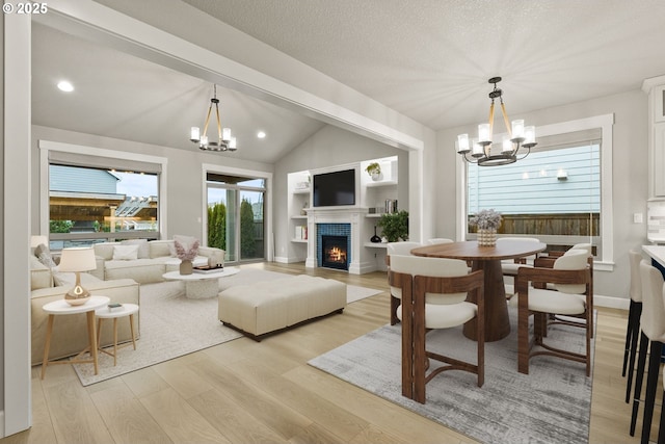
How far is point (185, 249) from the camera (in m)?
4.215
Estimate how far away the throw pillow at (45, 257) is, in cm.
377.4
